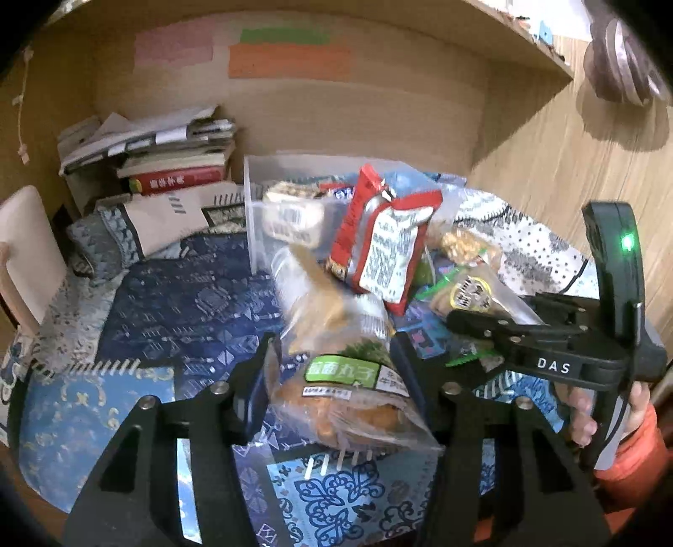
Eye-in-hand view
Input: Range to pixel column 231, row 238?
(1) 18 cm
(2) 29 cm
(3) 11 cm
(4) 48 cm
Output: (2)
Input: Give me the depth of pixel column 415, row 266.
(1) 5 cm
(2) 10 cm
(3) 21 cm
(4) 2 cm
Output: (3)
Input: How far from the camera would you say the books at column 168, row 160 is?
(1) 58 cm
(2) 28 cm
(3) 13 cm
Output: (2)
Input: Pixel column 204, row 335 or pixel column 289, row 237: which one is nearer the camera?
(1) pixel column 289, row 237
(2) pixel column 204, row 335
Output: (2)
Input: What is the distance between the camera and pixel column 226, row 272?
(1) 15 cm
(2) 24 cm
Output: (2)
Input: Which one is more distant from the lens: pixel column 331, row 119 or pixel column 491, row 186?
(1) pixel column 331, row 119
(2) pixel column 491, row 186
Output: (2)
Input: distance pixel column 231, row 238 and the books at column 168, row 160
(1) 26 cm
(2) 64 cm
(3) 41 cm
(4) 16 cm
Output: (4)
